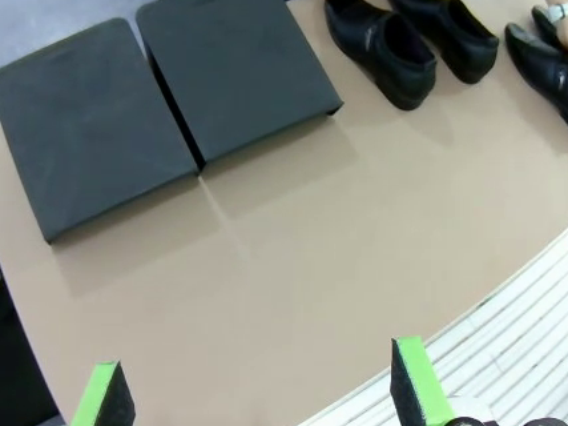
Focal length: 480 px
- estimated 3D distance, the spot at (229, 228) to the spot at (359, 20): 40.4cm
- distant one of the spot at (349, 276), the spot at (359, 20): The spot at (359, 20)
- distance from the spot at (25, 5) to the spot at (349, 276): 218.6cm
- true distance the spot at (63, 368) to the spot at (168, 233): 22.4cm
